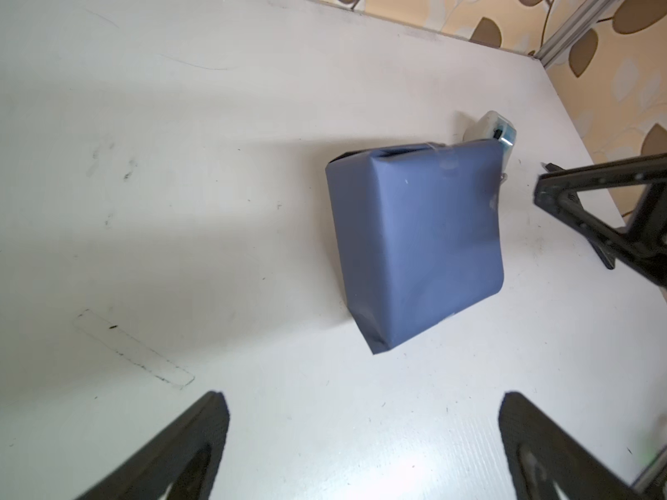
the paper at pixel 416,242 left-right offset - right by 39 mm
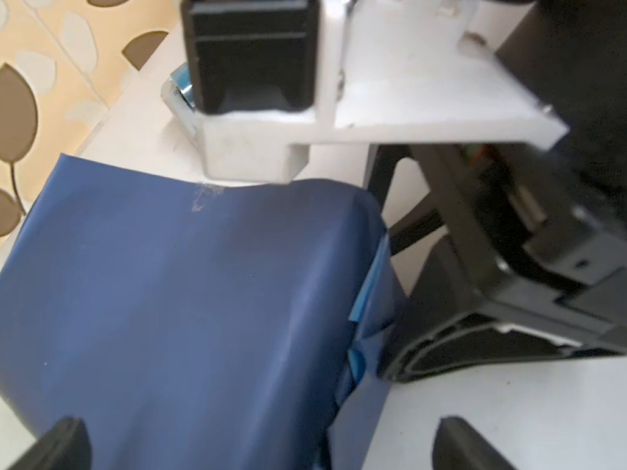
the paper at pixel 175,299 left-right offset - left by 38 mm
